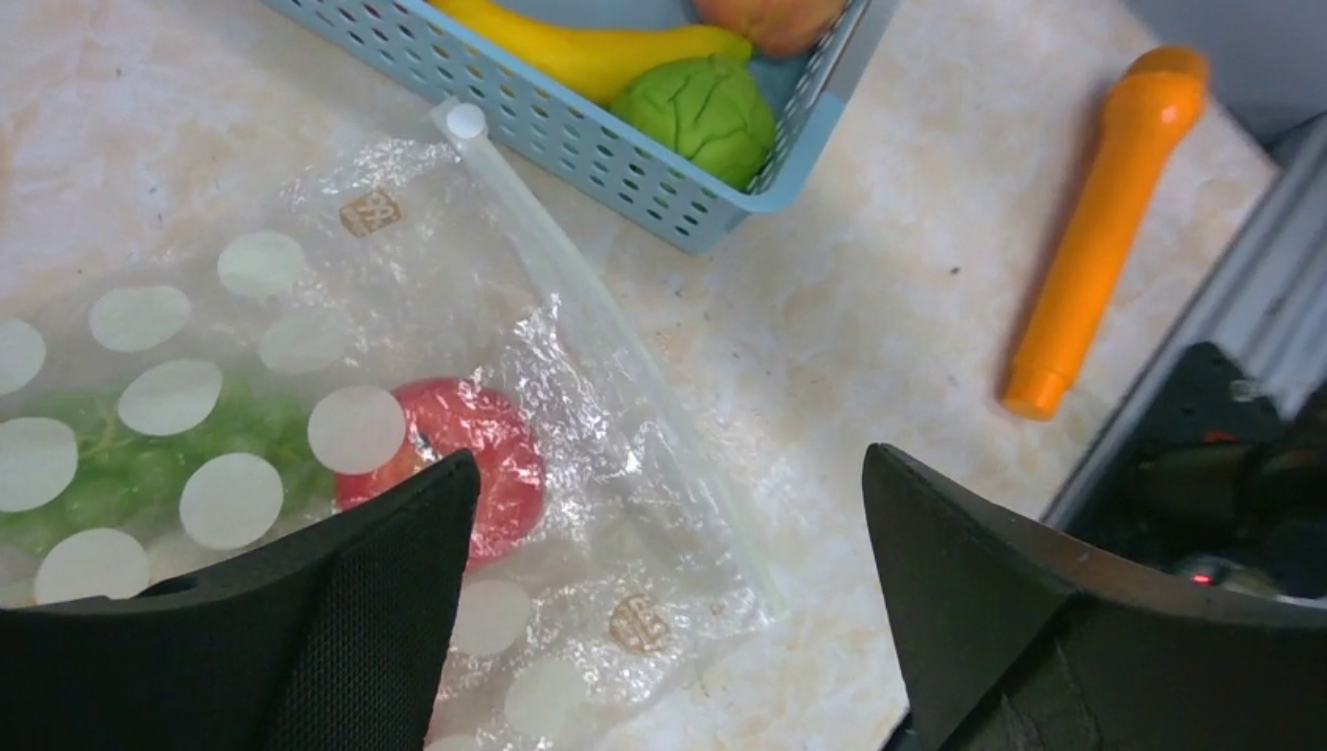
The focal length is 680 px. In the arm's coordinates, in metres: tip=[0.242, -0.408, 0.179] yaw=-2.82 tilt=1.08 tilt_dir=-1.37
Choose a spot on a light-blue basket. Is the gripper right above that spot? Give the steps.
Light-blue basket: at (398, 35)
Spot straight below the gripper: (600, 488)
Offset right in the image ≈ -0.090 m
Offset up in the image ≈ 0.174 m
Image right, in the arm's axes = (cos(yaw), sin(yaw)) = (cos(-2.82), sin(-2.82)) = (-0.949, -0.316)
Image up, in the arm's axes = (-sin(yaw), cos(yaw)) = (0.316, -0.949)
Move = offset right × image right + offset up × image up = -0.090 × (-0.949, -0.316) + 0.174 × (0.316, -0.949) = (0.140, -0.137) m
Goal = tip + move = (0.242, -0.408) + (0.140, -0.137) = (0.382, -0.545) m
Length of the move = √(0.140² + (-0.137)²) = 0.196 m
Lined up (within 0.02 m)? 0.196 ≥ 0.02, so no
